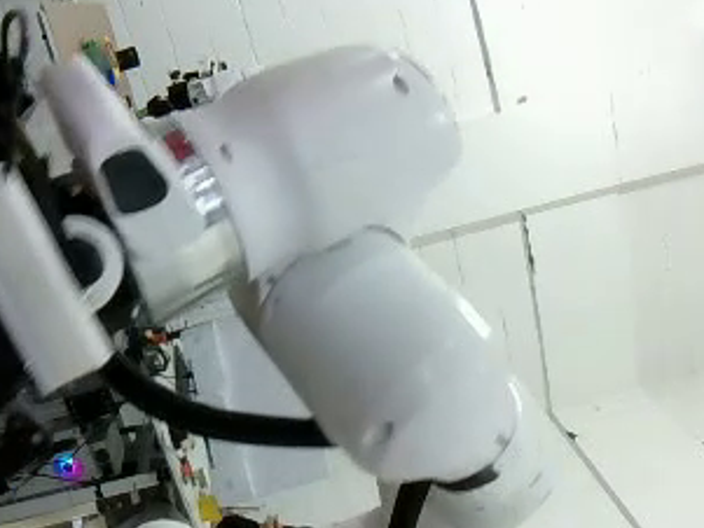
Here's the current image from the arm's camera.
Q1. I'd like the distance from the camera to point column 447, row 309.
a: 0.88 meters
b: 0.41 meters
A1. b

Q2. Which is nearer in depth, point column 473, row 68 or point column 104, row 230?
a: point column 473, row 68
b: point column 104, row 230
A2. b

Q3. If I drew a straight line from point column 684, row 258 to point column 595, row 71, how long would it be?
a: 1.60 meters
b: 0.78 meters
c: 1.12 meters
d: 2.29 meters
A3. c

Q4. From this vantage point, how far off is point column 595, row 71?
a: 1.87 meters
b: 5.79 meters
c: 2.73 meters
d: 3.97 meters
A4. d

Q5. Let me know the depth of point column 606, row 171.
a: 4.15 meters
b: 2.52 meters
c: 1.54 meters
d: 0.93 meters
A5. a

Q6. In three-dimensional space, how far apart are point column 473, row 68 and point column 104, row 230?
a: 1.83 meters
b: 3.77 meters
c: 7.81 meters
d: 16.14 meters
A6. b

